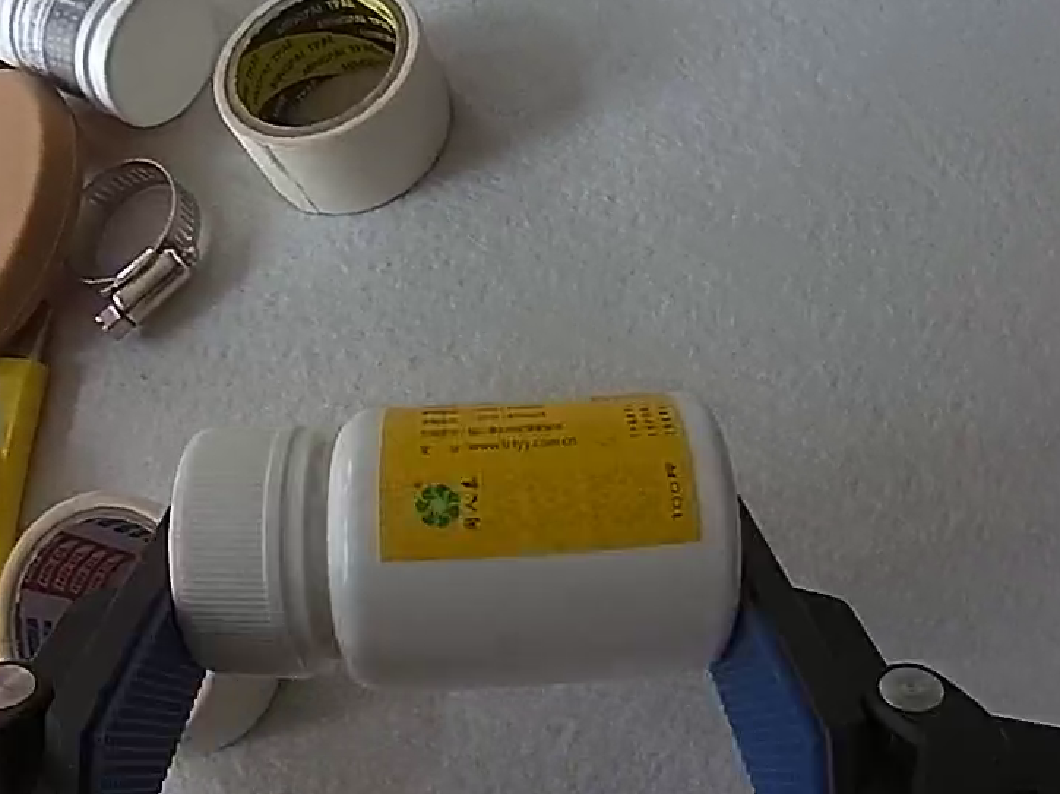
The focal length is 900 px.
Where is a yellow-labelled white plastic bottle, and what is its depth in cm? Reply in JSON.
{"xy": [445, 547], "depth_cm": 8.9}
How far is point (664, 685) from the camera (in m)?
0.150
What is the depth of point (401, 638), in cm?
8.8
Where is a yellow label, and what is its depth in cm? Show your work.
Position in the image: (582, 475)
Endpoints: (378, 486), (692, 470)
Size in pixels = √((692 - 378)² + (486 - 470)²) = 314 px
Physical size ≈ 3.3 cm
Depth = focal length × physical size / size in pixels = 900 × 3.3 / 314 = 9.5 cm
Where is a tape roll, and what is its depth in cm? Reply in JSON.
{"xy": [331, 85], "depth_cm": 22.6}
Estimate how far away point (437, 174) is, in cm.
20.6
